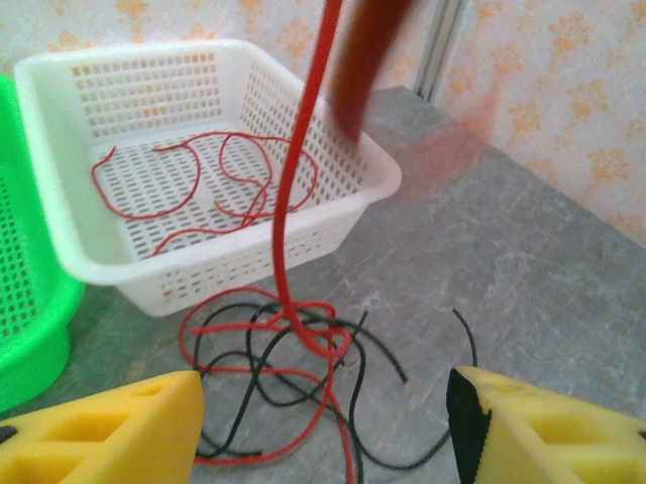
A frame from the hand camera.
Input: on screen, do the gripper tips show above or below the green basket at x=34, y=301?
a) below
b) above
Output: a
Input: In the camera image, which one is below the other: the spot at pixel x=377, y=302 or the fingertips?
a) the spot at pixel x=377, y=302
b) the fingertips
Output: b
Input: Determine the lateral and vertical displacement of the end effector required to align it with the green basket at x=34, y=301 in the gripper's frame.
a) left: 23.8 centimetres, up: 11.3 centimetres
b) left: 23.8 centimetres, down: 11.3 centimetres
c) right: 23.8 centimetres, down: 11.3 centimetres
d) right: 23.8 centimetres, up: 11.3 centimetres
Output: b
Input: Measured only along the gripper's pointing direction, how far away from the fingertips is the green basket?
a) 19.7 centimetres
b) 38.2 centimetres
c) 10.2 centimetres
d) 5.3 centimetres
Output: a
